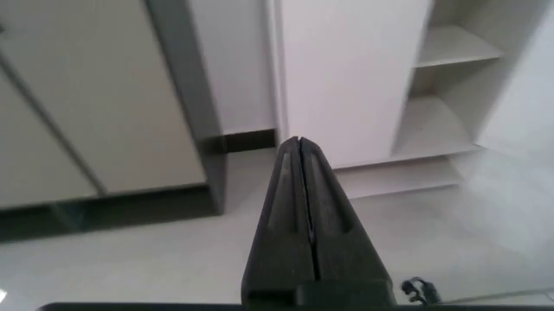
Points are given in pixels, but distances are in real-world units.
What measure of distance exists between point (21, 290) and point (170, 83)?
0.634 meters

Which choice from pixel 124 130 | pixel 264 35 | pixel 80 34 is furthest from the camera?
pixel 264 35

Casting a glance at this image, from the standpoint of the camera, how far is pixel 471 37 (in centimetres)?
61.9

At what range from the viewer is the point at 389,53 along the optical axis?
0.495 meters

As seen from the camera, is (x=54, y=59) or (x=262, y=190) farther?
(x=262, y=190)

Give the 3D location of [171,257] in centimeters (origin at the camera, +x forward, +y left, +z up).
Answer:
(69.8, 26.1, -24.2)

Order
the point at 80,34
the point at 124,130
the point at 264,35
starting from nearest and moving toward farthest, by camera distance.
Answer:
the point at 80,34
the point at 124,130
the point at 264,35

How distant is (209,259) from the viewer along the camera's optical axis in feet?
2.251

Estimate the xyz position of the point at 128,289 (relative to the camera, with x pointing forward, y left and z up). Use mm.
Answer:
(645, 342, -300)

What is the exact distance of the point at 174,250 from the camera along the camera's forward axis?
28.01 inches

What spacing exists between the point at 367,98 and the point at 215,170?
41.8 cm

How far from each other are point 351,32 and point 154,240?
66.8 cm

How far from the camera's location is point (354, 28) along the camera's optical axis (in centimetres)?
45.7

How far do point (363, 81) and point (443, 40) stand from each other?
0.256 m

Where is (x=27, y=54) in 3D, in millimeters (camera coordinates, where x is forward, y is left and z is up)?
(432, 387, 164)

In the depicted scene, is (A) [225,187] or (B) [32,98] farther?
(A) [225,187]

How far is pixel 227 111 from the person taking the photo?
86.4cm

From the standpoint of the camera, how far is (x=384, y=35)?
1.549 feet

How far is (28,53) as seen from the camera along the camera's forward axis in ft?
1.415

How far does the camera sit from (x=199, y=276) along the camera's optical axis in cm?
65.7

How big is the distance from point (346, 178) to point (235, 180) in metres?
0.330

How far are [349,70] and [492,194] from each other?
58.1 cm

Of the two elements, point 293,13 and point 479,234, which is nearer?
point 293,13
